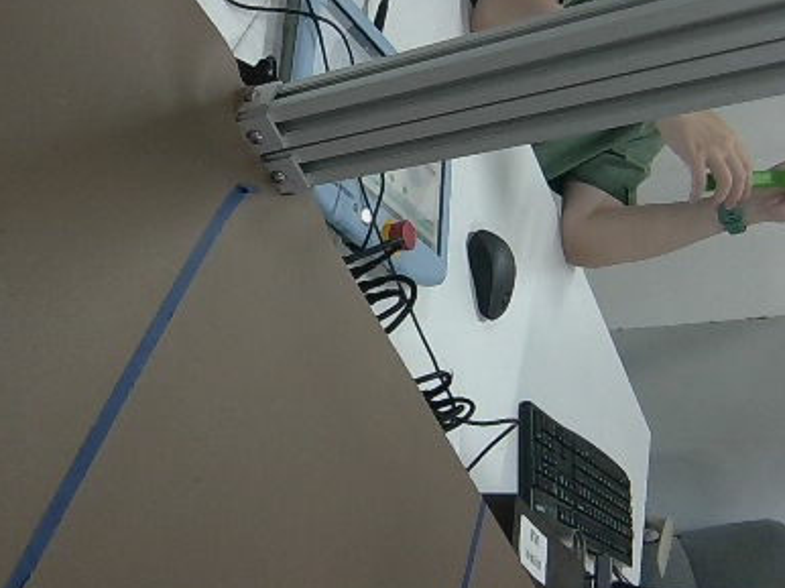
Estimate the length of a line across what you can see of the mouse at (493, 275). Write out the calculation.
True size ~ 10.1 cm
Endpoints: (485, 231), (501, 313)
Apparent size = sqrt((501 - 485)**2 + (313 - 231)**2) = 84 px
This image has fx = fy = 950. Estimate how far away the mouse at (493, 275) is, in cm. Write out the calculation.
Depth = focal length * true size / apparent size = 950 * 10.1 / 84 = 114.2 cm
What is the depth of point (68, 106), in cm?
46.2
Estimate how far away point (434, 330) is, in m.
1.017
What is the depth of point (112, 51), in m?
0.496
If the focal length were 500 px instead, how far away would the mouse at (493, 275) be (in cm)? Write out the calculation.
Depth = focal length * true size / apparent size = 500 * 10.1 / 84 = 60.1 cm
